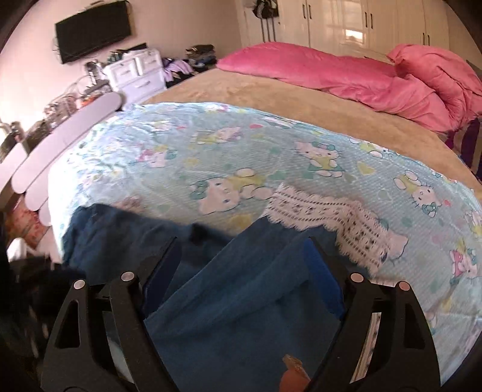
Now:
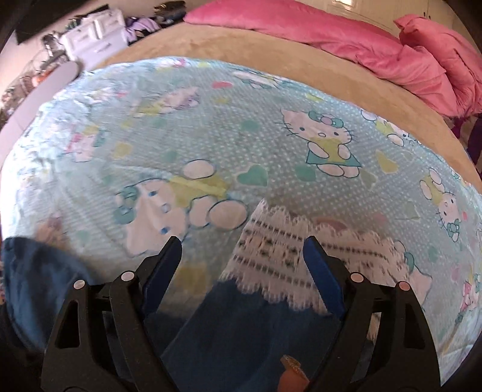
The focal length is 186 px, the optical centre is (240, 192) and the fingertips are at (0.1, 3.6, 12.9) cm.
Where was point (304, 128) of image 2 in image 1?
[308, 151]
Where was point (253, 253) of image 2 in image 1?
[277, 205]
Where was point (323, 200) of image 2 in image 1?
[317, 187]
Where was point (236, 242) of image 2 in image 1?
[267, 205]
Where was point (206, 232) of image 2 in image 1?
[251, 200]
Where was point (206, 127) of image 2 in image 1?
[248, 151]
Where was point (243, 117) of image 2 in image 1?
[271, 146]
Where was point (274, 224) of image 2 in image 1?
[287, 193]
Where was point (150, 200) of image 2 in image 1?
[216, 187]
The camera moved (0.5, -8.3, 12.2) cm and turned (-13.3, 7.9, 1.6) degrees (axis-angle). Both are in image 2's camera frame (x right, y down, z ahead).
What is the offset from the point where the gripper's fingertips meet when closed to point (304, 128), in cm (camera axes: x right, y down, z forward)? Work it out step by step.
Same point in image 1: (308, 151)
Lens distortion: too large to triangulate
Depth ≈ 20.8 cm
Right of the camera ≈ 7.8 cm
Down from the camera ≈ -7.9 cm
Offset = (right, down, depth) - fingertips = (7.8, -7.9, 20.8) - (0.1, 3.6, 12.9) = (7.7, -11.5, 7.9) cm
Between the fingers? no
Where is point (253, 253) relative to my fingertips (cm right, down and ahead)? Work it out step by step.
Same point in image 1: (277, 205)
Lens distortion: small
Corrected for the turn = (277, 205) rotated by (13.3, -7.9, -1.6) degrees = (251, 161)
Disparity in y = 161 - 253 = -92 px
Pixels from centre = 161 - 192 = -31 px
Depth = (focal length * move down - pixels from centre * move ahead) / disparity = (186 * (-8.3) - (-31) * 12.2) / (-92) = (-1543.8 - (-378.2)) / (-92) = -1165.6 / (-92) = 12.7 cm
Right of the camera ≈ 0.9 cm
Down from the camera ≈ 4.3 cm
Offset = (right, down, depth) - fingertips = (0.9, 4.3, 12.7) - (0.1, 3.6, 12.9) = (0.8, 0.7, -0.2) cm
Between the fingers? yes
